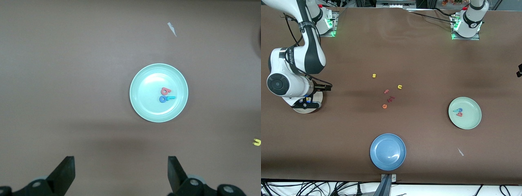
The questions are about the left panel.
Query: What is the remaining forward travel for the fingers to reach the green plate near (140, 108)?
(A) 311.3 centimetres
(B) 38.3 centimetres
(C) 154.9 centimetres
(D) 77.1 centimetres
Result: B
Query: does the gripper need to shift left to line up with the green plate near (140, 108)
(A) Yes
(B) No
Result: B
